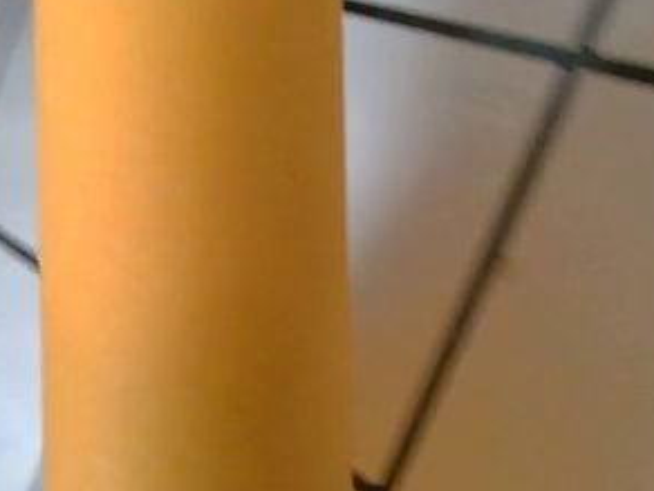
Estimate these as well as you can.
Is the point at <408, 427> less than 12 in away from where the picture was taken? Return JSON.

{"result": true}

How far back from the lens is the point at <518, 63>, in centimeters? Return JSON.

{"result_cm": 19.4}

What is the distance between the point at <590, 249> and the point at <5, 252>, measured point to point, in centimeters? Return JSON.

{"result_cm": 18.8}

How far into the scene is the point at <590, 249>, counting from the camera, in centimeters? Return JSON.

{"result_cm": 18.0}

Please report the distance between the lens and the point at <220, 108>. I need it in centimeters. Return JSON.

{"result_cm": 4.4}

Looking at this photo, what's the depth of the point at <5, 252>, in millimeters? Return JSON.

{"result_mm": 283}

